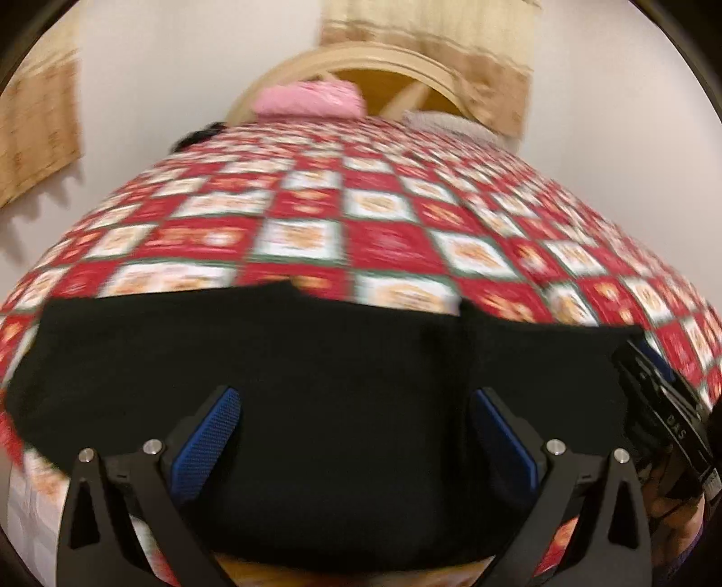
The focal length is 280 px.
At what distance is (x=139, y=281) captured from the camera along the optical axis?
0.672ft

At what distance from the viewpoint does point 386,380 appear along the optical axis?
0.14 meters

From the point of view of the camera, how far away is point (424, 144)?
2.700 feet

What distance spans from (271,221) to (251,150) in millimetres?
465

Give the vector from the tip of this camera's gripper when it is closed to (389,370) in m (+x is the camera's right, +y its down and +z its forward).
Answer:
(0.020, -0.001, 0.015)

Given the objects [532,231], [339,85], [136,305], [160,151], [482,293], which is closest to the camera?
[136,305]

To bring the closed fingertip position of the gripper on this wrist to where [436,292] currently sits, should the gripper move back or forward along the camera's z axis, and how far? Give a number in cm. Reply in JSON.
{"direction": "forward", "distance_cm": 9.3}

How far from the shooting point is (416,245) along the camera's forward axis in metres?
0.28

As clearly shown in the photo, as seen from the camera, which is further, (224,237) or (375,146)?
(375,146)

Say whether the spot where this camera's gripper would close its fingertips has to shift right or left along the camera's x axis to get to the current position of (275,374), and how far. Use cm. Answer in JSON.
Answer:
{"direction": "left", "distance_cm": 4.2}

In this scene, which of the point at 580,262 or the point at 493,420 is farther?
the point at 580,262

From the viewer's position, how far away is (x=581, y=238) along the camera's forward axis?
13.63 inches

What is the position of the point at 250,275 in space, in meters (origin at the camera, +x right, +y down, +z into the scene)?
(-0.086, -0.028, 0.222)

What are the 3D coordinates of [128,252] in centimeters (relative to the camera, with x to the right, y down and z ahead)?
(-26.2, -6.5, 23.9)

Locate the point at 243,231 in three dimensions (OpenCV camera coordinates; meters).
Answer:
(-0.118, -0.083, 0.276)

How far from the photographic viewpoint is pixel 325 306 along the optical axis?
176mm

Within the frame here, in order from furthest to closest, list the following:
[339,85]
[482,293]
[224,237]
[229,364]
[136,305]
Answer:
[339,85]
[224,237]
[482,293]
[136,305]
[229,364]

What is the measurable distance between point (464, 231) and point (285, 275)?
231 mm

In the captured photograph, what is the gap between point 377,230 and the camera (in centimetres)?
29.3

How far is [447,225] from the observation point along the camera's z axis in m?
0.33

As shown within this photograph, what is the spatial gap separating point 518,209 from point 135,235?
60.9 centimetres

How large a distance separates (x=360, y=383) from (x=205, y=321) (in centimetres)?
11.0

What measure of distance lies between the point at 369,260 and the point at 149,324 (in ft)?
0.63

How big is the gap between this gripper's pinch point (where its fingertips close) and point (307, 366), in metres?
0.03

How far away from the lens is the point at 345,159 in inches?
19.76

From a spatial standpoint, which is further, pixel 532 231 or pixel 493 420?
pixel 532 231

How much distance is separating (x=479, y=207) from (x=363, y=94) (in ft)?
4.87
